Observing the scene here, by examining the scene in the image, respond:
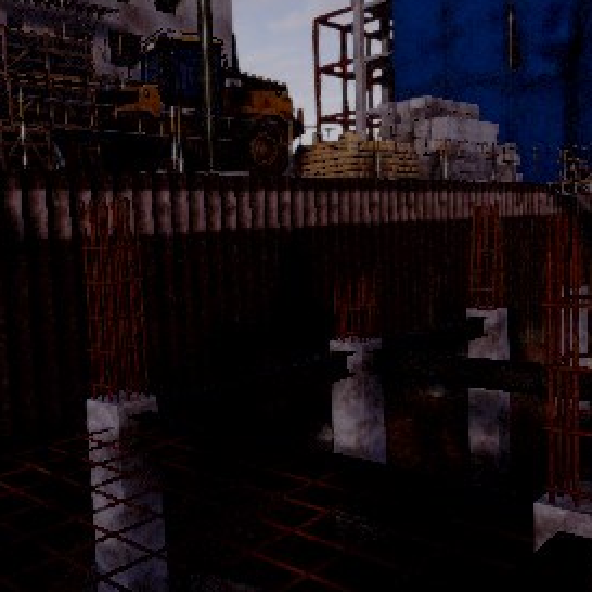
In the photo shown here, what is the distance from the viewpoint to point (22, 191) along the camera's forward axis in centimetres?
1137

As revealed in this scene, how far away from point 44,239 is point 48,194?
0.87 meters

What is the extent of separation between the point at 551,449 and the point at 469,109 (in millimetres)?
24665

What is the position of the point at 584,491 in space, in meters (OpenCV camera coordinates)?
(1.86, 1.31, 5.20)

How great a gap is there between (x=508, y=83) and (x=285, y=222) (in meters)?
35.8

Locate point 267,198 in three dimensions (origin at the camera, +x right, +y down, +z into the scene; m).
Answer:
(-0.82, -2.36, 16.74)

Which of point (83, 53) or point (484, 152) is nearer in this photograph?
point (83, 53)

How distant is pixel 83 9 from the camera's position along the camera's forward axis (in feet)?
128

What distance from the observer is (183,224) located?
1441cm

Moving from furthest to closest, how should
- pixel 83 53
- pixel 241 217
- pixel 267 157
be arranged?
pixel 267 157, pixel 241 217, pixel 83 53

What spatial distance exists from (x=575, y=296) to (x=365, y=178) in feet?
50.8

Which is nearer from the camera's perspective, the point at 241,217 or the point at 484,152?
the point at 241,217

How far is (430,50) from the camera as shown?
50988 millimetres

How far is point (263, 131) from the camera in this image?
64.7ft

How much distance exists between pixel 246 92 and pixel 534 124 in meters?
31.7

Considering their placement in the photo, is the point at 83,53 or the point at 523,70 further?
the point at 523,70

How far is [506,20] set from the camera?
47.9m

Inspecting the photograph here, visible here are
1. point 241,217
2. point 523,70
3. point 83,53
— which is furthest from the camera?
point 523,70

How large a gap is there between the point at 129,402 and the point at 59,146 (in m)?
7.17

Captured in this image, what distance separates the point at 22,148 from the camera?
1217cm

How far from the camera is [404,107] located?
25914 mm

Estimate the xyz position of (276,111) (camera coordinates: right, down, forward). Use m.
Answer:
(-0.74, -5.34, 20.21)

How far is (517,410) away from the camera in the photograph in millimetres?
20475
